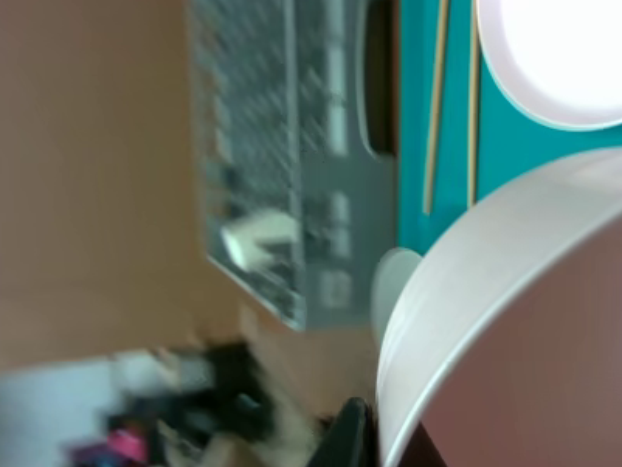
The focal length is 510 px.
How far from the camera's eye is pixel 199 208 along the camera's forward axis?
3.386ft

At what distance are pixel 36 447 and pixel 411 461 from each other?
3.973 m

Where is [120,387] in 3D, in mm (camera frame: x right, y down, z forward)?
(-1223, 1000, 3422)

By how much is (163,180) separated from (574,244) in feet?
3.274

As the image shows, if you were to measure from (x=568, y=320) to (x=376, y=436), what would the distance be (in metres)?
0.067

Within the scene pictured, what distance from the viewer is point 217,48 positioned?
87.5cm

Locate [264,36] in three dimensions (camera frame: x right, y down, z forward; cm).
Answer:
(-6.3, -28.0, 73.2)

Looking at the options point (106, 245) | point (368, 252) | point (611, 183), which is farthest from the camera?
point (106, 245)

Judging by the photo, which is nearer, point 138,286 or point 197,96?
point 197,96

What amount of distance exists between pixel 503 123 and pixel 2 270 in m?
0.928

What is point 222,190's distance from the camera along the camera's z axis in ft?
3.047

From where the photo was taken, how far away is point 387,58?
0.485m

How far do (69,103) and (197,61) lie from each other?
0.247m

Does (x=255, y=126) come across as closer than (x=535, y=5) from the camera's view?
No

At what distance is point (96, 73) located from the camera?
0.940 meters

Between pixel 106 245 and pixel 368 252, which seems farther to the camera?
pixel 106 245

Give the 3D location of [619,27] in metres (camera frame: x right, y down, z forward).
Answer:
(0.166, -0.112, 0.252)

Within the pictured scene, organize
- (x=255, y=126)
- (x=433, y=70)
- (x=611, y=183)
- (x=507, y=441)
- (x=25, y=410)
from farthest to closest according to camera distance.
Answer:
(x=25, y=410)
(x=255, y=126)
(x=433, y=70)
(x=507, y=441)
(x=611, y=183)

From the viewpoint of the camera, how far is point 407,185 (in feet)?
1.492

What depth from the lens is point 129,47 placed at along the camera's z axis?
3.099ft

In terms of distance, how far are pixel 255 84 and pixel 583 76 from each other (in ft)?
1.920

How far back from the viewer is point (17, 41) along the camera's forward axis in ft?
2.961

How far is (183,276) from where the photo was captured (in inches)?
41.38
